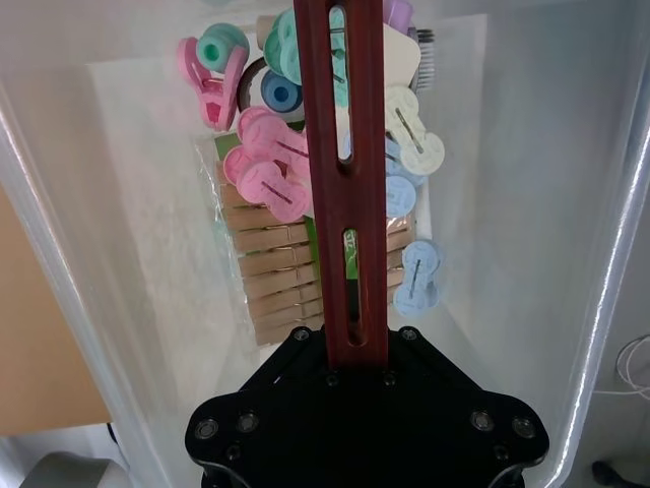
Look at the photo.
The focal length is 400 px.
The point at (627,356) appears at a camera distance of 1.15 metres.
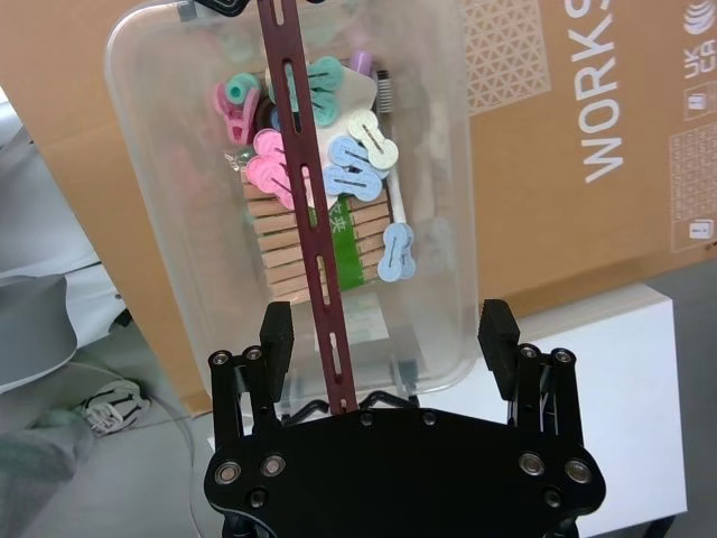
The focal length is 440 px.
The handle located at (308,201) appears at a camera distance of 0.25 metres.
